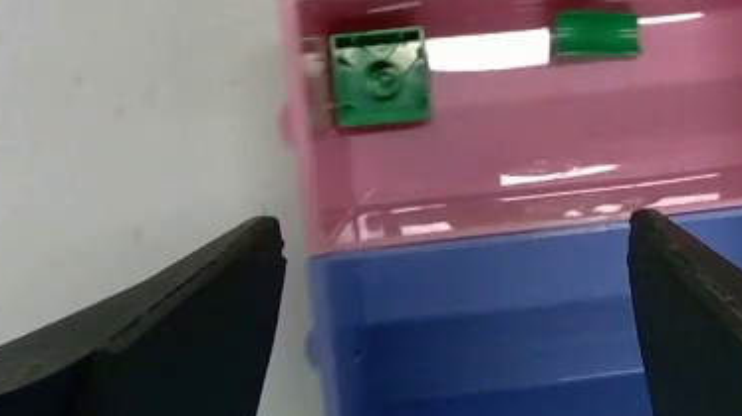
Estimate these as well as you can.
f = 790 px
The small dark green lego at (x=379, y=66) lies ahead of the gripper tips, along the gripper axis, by 10.6 centimetres.
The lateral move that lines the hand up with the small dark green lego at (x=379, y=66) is 2.9 centimetres to the left.
